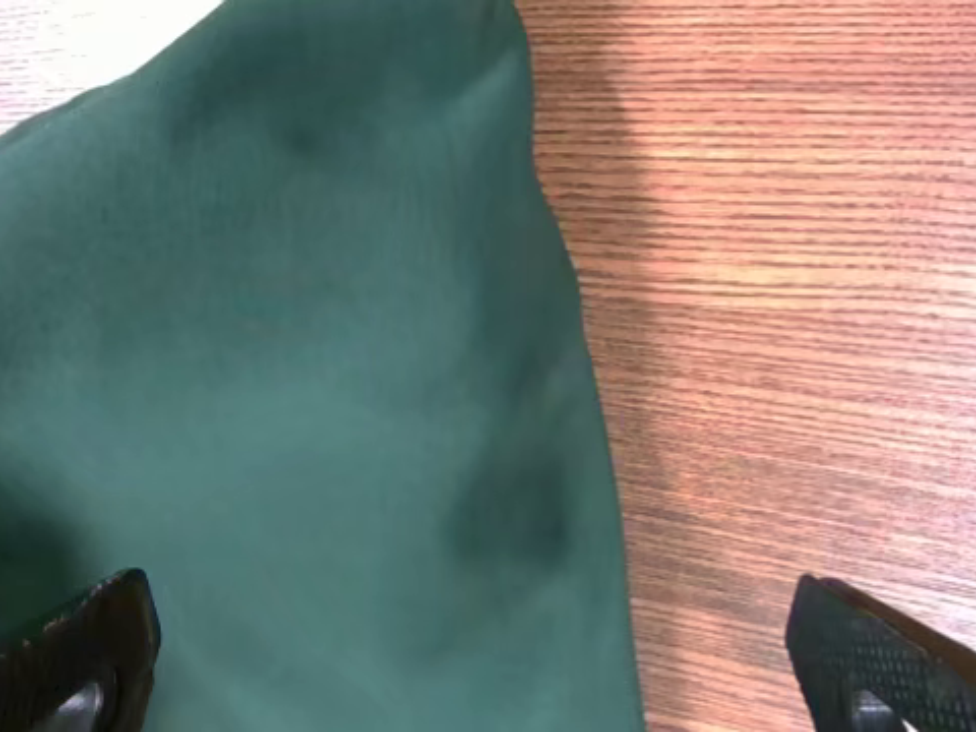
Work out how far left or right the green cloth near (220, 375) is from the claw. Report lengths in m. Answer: 0.083 metres left
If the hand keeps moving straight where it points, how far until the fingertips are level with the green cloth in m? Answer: 0.111 metres
